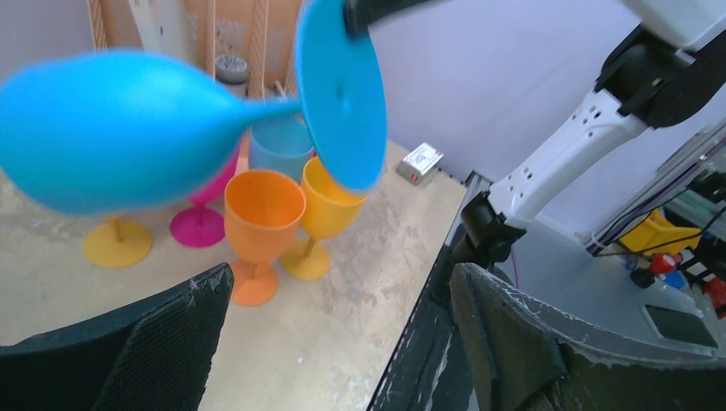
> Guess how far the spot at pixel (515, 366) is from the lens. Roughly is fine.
9 cm
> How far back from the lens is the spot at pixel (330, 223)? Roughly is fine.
44 cm
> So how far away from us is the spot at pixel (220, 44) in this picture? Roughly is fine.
70 cm
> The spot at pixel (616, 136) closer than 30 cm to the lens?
no
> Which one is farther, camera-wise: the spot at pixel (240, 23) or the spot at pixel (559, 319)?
the spot at pixel (240, 23)
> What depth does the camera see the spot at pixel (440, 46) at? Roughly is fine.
72 cm
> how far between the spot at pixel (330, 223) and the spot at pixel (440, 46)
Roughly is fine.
48 cm
